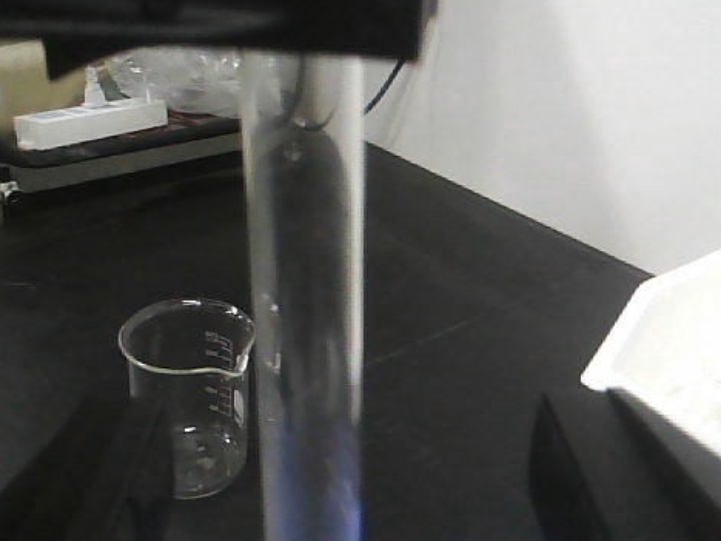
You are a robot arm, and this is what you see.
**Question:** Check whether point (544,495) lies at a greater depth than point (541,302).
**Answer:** no

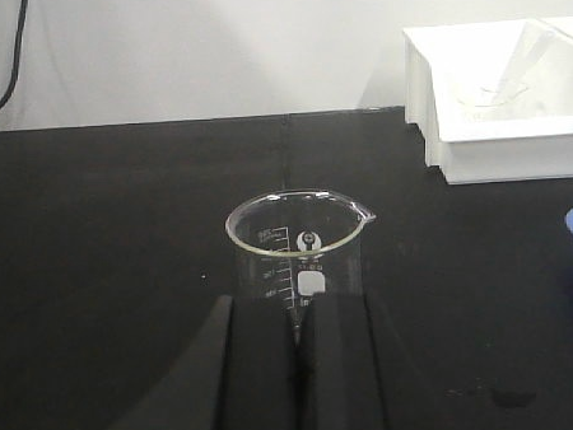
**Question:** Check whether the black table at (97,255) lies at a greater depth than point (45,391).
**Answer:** yes

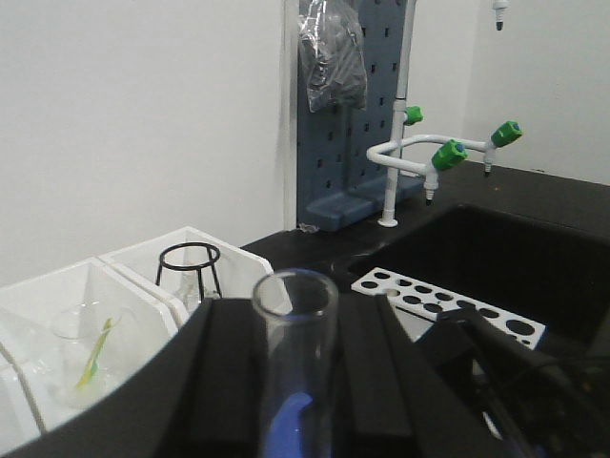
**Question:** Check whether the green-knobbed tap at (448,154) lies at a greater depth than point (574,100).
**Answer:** no

